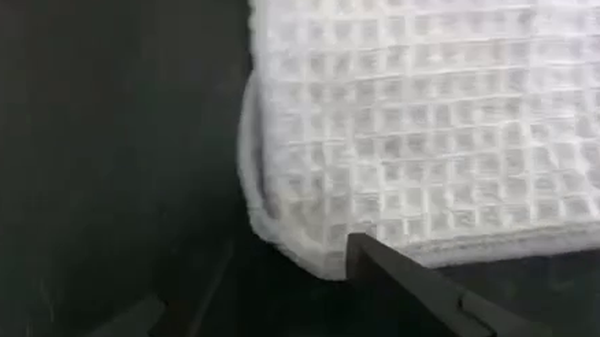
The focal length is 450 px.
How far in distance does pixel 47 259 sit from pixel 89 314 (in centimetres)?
1.9

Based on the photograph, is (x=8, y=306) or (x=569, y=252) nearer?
(x=8, y=306)

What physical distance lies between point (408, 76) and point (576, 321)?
82 millimetres

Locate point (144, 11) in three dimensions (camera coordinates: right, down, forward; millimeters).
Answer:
(-45, -45, 123)

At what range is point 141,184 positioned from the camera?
118 mm

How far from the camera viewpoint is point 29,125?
0.379 ft

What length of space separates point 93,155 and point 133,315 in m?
0.07

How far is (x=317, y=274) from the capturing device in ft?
0.39

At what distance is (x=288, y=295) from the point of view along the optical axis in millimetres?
120

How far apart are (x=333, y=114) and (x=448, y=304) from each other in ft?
0.21

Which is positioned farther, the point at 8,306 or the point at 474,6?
the point at 474,6

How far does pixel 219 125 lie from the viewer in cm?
12.3

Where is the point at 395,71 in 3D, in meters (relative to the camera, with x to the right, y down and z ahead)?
(0.026, -0.027, 0.127)

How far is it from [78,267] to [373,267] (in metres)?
0.08

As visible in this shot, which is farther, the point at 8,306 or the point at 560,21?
the point at 560,21

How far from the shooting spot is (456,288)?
7.9 cm

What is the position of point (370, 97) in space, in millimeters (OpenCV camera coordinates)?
(19, -19, 125)

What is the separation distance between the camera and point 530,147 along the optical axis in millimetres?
131

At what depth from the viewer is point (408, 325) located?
7.6cm

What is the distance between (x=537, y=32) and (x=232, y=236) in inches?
4.04

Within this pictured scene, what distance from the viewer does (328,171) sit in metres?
0.12
